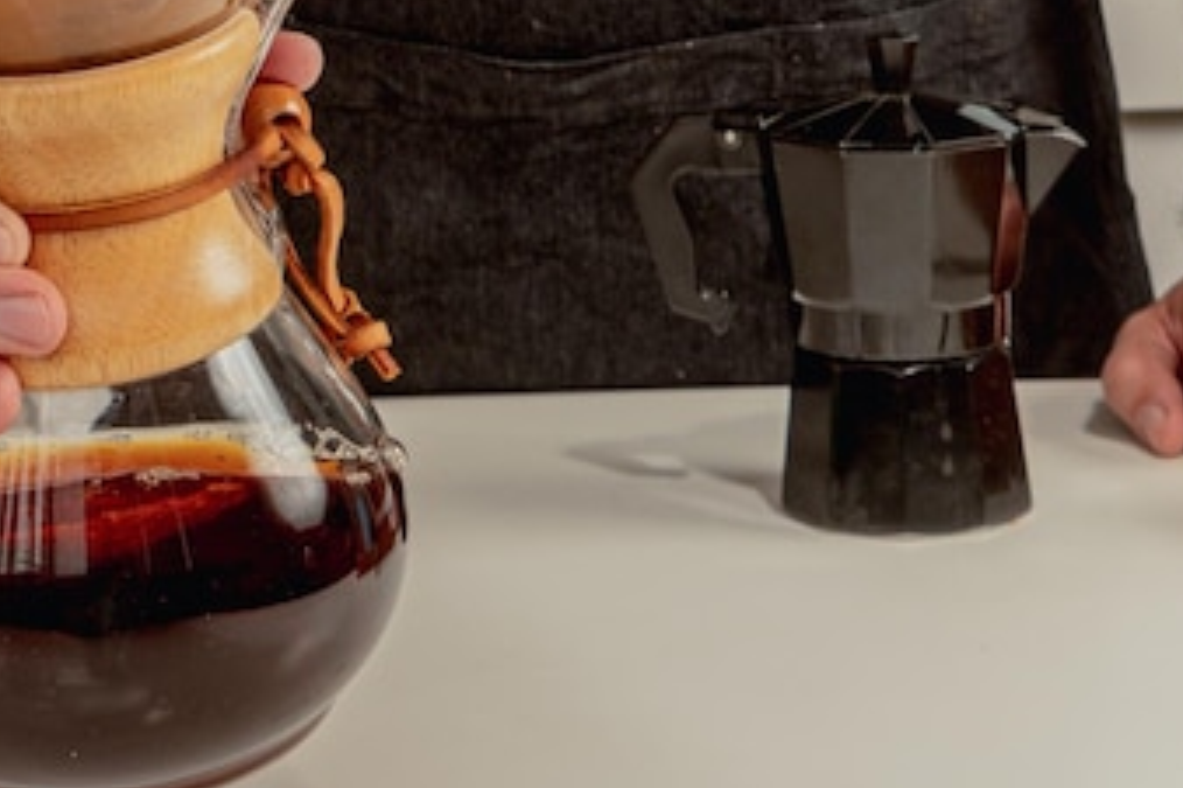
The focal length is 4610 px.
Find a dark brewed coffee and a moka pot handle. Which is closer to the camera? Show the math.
Dark brewed coffee: pixel (103, 611), depth ≈ 102.6 cm
Moka pot handle: pixel (666, 211), depth ≈ 136.2 cm
Compare the depths: 102.6 < 136.2
Answer: dark brewed coffee
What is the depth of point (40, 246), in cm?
104.0
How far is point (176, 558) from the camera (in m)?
1.033
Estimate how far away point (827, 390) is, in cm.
129.1
